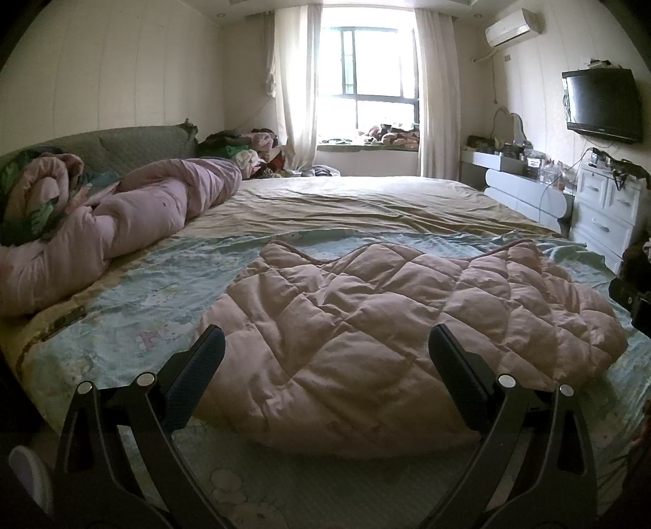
From the viewpoint of this shot, is the pink quilted garment located at (391, 326) under 14 cm away? Format: JSON
Answer:
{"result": false}
How far from the camera would you say the rolled pink duvet located at (122, 220) is (centimeters)? Format: JSON
Answer:
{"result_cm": 58.3}
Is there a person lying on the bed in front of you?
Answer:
No, nobody is lying on the bed.
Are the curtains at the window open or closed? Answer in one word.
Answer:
Open
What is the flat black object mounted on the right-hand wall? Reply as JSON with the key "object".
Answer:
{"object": "television"}
So how far away from us is the light blue cartoon-print sheet located at (134, 301) in this picture (centimeters)? Format: JSON
Answer:
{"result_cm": 43.0}
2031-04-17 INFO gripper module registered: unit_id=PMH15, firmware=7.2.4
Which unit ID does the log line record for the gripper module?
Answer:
The log line records the unit ID as PMH15.
